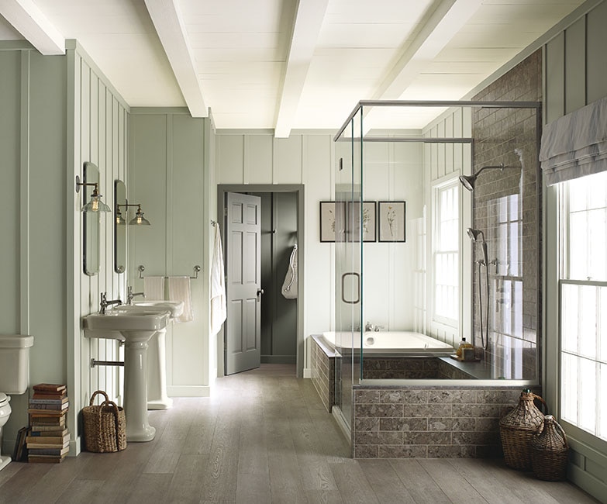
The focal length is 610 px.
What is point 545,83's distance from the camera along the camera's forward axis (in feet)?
12.1

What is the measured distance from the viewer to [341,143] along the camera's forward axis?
446 cm

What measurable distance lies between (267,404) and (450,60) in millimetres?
3144

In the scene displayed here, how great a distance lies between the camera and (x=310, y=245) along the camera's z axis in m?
6.49

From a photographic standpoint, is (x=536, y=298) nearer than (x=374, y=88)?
Yes

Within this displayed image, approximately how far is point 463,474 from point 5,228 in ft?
10.5

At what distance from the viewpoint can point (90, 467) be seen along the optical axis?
369 cm

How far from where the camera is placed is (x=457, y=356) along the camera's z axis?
13.4ft

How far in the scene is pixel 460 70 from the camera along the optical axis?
14.5ft

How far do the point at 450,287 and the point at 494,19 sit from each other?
1678mm

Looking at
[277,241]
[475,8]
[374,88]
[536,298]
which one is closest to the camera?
[475,8]

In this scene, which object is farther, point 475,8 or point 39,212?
point 39,212

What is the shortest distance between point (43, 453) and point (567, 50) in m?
3.93

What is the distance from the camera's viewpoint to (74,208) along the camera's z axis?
393 centimetres

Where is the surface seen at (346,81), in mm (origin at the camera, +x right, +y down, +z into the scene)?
(339, -1327, 4758)

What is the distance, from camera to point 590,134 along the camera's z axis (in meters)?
3.09

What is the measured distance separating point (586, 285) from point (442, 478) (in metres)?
1.34

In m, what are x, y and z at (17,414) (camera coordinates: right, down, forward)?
(-1.82, 1.03, 3.88)

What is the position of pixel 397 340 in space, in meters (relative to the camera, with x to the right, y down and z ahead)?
(0.63, 0.60, 4.11)

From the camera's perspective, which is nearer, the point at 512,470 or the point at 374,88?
the point at 512,470

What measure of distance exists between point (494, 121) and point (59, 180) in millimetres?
2822

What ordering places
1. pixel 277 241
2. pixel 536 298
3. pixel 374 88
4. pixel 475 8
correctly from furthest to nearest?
pixel 277 241
pixel 374 88
pixel 536 298
pixel 475 8

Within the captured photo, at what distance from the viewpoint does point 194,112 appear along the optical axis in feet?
17.8
